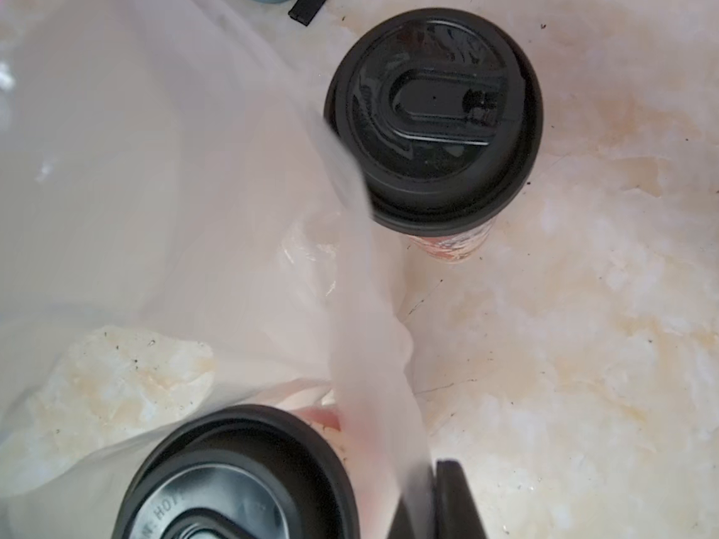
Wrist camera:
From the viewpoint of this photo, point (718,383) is 0.263 m away.
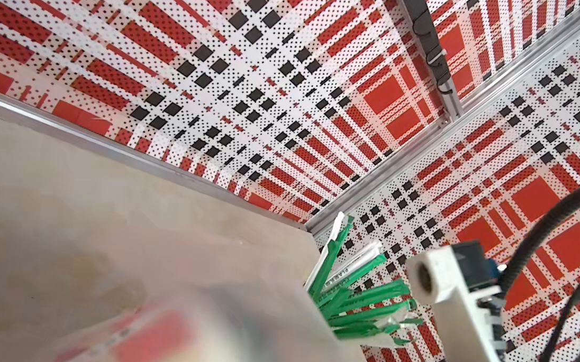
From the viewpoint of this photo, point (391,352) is 0.746 m away.
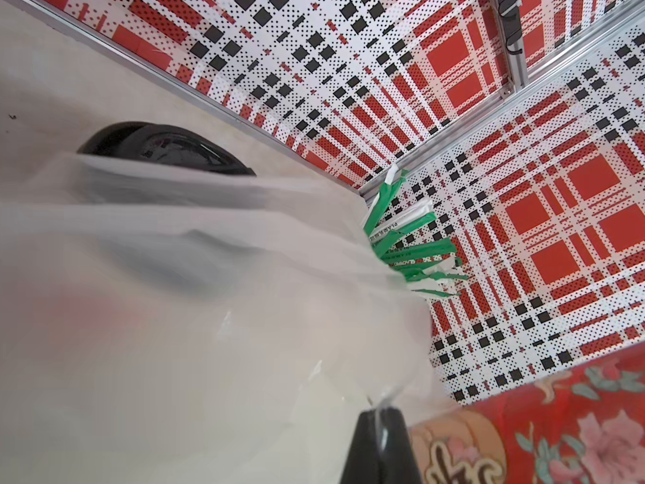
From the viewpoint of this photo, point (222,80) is 0.572 m away.
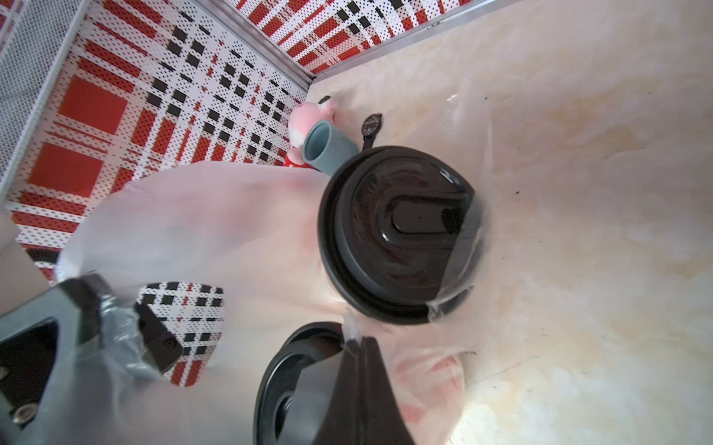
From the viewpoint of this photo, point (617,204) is 0.218 m away.
